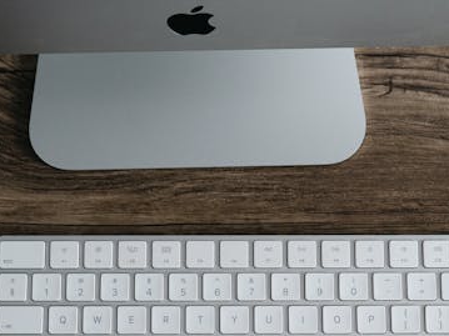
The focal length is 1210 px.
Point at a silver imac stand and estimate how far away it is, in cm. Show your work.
Pixel: (198, 109)
Endpoints: (33, 111), (360, 106)
Size in pixels = sqrt((360 - 33)^2 + (111 - 106)^2) = 327 px
Physical size ≈ 19.0 cm
Distance from the camera = focal length * physical size / size in pixels = 1210 * 19.0 / 327 = 70.3 cm
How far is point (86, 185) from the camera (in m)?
0.710
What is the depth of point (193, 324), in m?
0.681
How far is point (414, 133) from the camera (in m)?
0.714
